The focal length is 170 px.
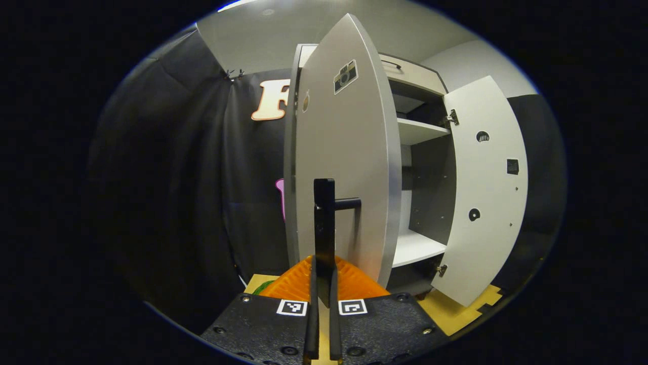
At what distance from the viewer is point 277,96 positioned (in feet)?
1.782

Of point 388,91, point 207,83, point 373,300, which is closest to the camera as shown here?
point 373,300

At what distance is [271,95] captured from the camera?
21.20 inches

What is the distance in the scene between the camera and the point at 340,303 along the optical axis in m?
0.060

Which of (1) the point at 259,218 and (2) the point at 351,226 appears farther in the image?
(1) the point at 259,218

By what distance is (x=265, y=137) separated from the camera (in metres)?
0.559

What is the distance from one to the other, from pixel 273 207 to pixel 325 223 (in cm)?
52.1

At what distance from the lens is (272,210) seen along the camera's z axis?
0.589 m

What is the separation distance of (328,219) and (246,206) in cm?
55.9

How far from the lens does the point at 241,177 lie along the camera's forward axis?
1.842ft

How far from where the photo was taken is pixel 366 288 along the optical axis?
0.082 meters

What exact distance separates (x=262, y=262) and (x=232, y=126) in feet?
2.199

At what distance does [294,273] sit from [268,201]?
51.8 centimetres

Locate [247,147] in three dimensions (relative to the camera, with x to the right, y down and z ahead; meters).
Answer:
(-0.287, -0.163, 0.554)

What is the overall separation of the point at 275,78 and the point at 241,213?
66.3 centimetres

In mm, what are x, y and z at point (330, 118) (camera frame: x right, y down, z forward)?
(8, -83, 164)

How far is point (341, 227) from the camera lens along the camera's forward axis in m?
0.147

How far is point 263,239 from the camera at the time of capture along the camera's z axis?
597 millimetres

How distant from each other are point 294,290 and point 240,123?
2.164 feet

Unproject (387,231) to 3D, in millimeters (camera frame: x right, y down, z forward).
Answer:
(43, 35, 98)

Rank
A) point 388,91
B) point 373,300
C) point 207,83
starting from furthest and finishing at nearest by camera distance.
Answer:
point 207,83 > point 388,91 > point 373,300

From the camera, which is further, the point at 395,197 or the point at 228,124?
the point at 228,124

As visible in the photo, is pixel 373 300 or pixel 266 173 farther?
pixel 266 173
